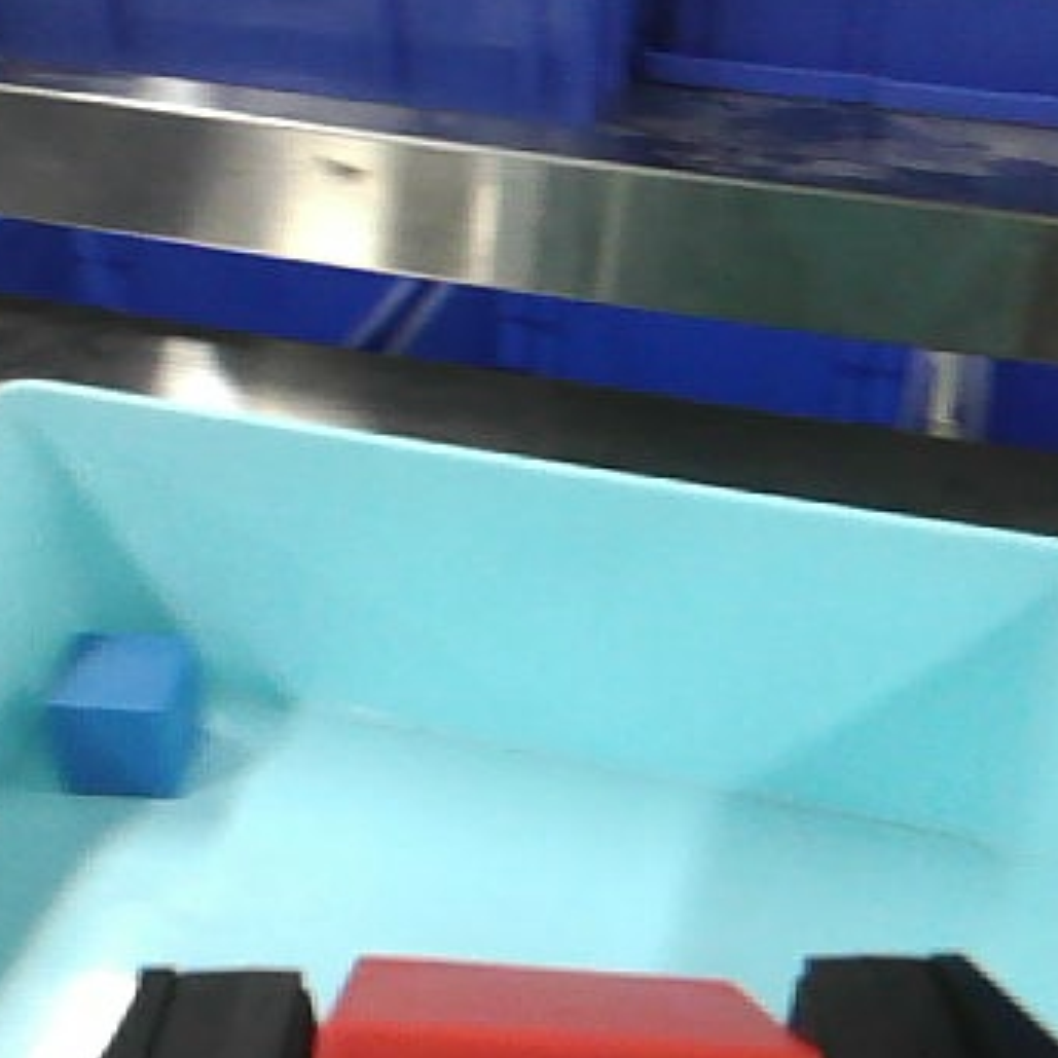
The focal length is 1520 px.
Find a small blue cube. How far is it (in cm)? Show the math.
Position in the image: (124, 707)
Edge pixels: (124, 636), (124, 794)
Apparent size = 794 − 636 = 158 px
Real size ≈ 4.7 cm
Distance = focal length × real size / apparent size = 1520 × 4.7 / 158 = 45.2 cm
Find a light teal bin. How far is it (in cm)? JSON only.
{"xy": [584, 717], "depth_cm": 46.6}
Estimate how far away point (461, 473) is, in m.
0.428
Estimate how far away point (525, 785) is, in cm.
46.6
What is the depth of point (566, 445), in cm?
65.3
